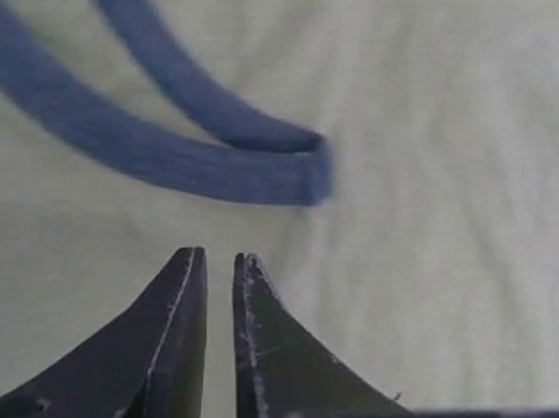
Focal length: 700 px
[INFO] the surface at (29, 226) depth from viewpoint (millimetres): 202
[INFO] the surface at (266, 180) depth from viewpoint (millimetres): 227
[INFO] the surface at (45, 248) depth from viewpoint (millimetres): 205
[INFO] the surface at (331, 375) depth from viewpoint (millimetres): 86
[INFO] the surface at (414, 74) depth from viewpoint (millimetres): 245
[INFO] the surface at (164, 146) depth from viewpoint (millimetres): 213
